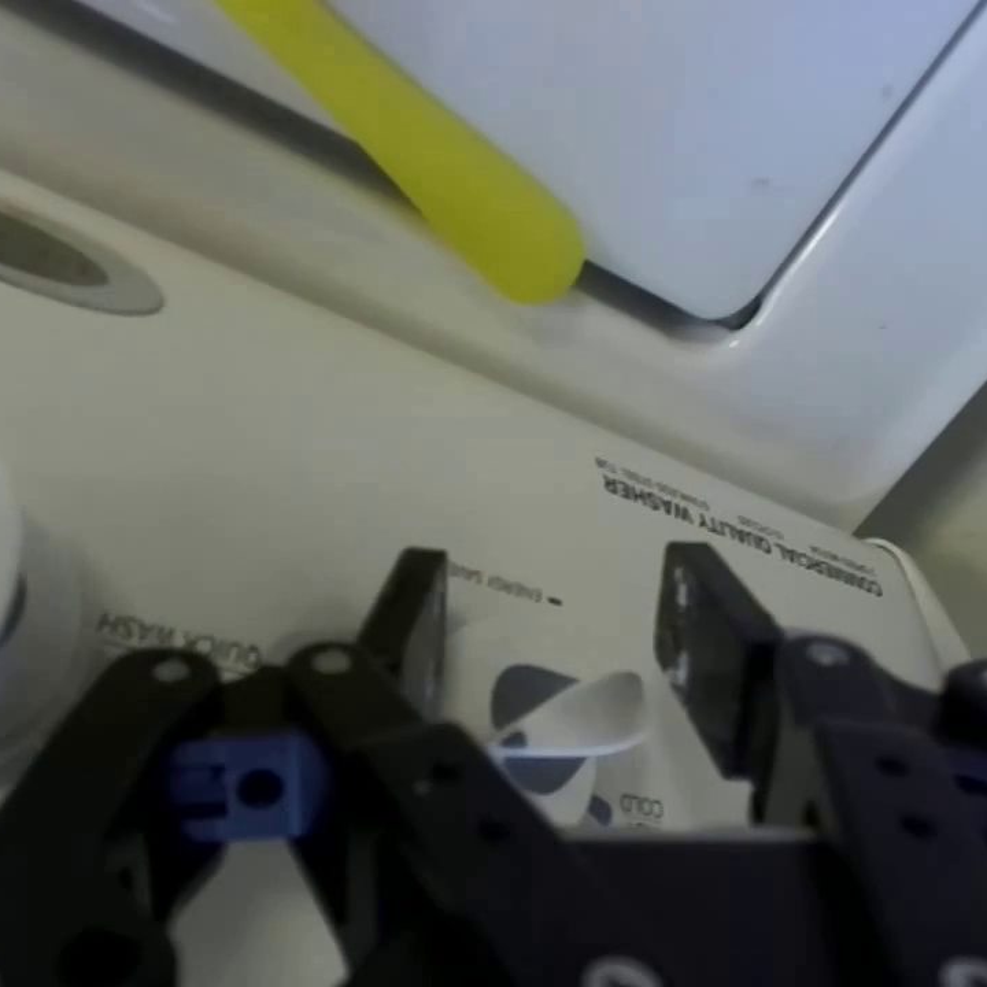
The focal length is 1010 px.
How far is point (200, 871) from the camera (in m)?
0.117
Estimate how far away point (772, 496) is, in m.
0.293
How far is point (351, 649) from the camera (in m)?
0.131
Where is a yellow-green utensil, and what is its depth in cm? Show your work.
Position in the image: (512, 230)
Edge pixels: (376, 160), (436, 100)
Span in pixels = √((436 - 376)² + (160 - 100)²) = 85 px
True span ≈ 1.7 cm
Depth = focal length × true span / span in pixels = 1010 × 1.7 / 85 = 20.2 cm
